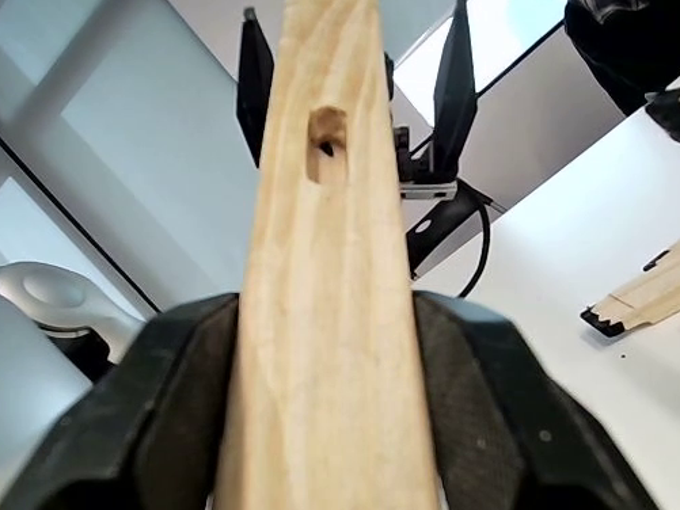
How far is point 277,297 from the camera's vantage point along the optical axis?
0.09 m

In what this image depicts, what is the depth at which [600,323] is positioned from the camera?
1.033ft

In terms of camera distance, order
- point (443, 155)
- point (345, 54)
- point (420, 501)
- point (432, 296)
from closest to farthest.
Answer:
point (420, 501)
point (432, 296)
point (345, 54)
point (443, 155)

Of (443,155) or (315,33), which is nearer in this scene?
(315,33)

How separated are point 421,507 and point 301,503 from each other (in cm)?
1.9

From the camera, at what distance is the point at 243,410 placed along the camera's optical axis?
0.07 meters

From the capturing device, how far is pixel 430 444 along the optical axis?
0.234ft

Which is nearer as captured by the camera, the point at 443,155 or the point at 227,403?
the point at 227,403

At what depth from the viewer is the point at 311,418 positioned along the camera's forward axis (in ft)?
0.23

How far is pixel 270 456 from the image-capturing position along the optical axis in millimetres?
67

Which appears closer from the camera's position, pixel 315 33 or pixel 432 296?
pixel 432 296

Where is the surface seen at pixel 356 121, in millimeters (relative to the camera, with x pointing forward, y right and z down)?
(113, 4, -35)

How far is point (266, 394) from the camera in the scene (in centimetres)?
7.3

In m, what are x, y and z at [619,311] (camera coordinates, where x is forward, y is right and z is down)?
(0.316, 0.206, 0.043)

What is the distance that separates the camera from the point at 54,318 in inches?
10.50

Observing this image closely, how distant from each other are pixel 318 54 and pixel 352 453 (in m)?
0.11

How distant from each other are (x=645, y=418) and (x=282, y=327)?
261mm

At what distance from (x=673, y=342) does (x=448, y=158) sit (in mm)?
210

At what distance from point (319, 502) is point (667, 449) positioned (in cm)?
24.0

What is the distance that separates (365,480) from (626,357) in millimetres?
301

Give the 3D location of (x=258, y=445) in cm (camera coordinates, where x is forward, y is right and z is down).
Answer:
(6.8, -1.4, 3.3)

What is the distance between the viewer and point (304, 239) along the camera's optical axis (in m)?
0.10

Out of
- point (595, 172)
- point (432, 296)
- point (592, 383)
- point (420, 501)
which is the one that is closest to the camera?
point (420, 501)
